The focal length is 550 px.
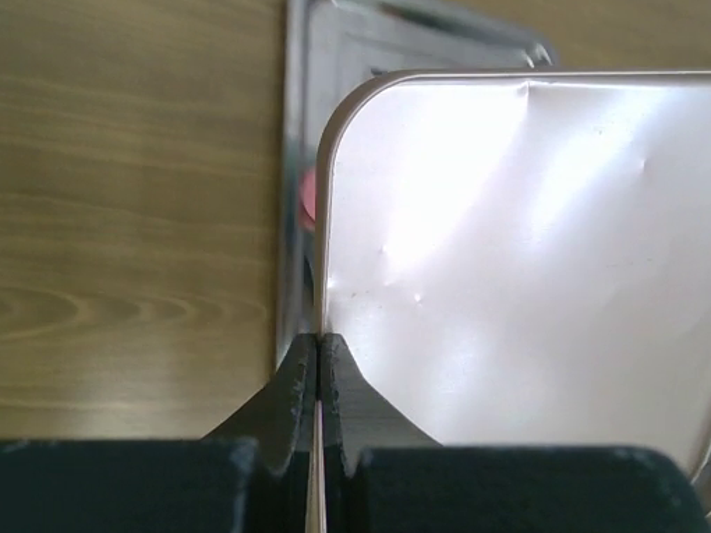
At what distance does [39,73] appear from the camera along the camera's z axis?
305 millimetres

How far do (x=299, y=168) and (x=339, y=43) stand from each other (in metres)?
0.101

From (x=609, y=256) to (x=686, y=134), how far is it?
46 mm

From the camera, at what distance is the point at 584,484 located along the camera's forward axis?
0.108ft

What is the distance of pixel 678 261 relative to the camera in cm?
20.4

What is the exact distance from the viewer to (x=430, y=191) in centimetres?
17.1

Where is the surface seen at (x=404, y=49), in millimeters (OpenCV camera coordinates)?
(38, -169, 431)

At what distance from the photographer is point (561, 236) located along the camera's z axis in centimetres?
18.8

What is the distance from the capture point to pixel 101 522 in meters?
0.030

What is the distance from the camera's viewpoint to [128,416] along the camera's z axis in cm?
32.0

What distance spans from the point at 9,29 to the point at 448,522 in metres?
0.367

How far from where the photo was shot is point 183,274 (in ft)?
1.116

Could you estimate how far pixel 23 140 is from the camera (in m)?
0.299

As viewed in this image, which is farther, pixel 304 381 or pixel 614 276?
pixel 614 276

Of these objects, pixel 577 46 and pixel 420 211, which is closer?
pixel 420 211

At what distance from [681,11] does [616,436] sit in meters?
0.572

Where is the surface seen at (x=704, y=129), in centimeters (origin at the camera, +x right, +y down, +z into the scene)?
(11.6, -4.5, 18.7)

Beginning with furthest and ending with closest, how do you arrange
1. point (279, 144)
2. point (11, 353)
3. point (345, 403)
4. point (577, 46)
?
1. point (577, 46)
2. point (279, 144)
3. point (11, 353)
4. point (345, 403)

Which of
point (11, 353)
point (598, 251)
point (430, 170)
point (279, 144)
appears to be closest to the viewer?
point (430, 170)

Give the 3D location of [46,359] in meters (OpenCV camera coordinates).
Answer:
(-0.177, 0.053, 0.300)

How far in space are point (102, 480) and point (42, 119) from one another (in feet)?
1.096

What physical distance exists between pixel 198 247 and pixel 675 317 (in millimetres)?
261

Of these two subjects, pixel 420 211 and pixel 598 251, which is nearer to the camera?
pixel 420 211
